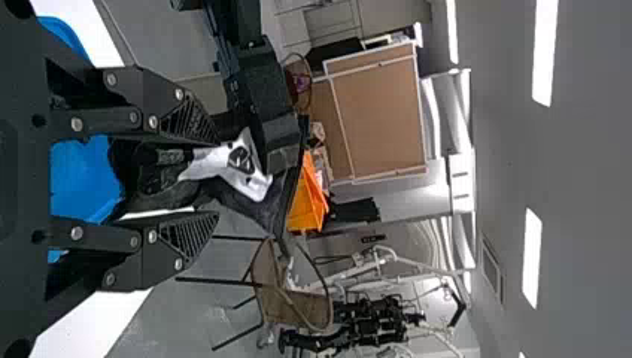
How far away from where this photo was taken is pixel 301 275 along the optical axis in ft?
12.637

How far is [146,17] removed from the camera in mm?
2053

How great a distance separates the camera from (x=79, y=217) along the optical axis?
0.403 meters

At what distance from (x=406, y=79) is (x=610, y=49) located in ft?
5.527

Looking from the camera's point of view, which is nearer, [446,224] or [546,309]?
[546,309]

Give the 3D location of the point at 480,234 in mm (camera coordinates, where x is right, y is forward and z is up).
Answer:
(2537, 5103, -907)

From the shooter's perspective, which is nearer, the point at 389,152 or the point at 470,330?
the point at 389,152

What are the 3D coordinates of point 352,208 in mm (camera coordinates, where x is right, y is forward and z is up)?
(559, 5666, -531)

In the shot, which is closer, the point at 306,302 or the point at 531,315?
the point at 306,302

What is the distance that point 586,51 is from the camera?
89.36 inches

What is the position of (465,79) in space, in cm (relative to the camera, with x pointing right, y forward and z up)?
(187.2, 415.0, 126.3)

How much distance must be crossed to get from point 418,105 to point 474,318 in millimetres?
4492

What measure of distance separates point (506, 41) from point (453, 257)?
3.414 metres

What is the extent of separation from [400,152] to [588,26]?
1.984 metres

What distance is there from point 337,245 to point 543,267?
8.750 ft

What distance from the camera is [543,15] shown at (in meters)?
2.442

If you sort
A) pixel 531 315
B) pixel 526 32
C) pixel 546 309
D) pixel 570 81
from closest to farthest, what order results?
pixel 570 81
pixel 526 32
pixel 546 309
pixel 531 315

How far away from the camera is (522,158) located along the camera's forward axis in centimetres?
344.9

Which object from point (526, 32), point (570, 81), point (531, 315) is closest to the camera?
point (570, 81)

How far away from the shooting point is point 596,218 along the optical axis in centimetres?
251.9

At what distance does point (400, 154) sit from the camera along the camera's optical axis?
12.516ft

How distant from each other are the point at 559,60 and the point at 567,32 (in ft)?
0.724

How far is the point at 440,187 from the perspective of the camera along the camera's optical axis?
537.5 cm
